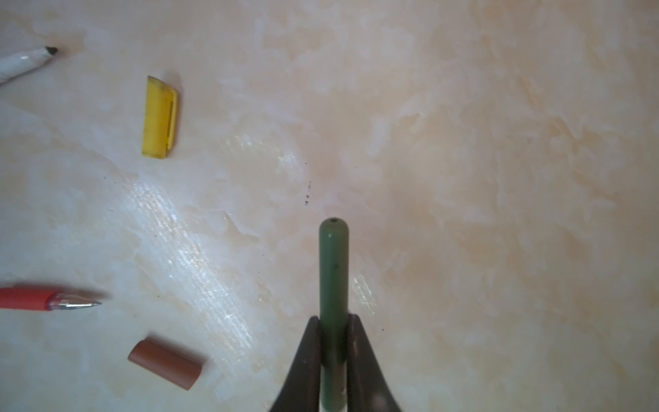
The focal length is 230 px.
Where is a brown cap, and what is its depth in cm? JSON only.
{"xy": [152, 355], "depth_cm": 14.2}
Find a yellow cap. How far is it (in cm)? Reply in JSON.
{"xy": [161, 95], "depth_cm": 12.9}
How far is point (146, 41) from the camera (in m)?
0.14
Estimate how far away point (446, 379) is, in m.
0.17
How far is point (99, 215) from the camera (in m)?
0.14
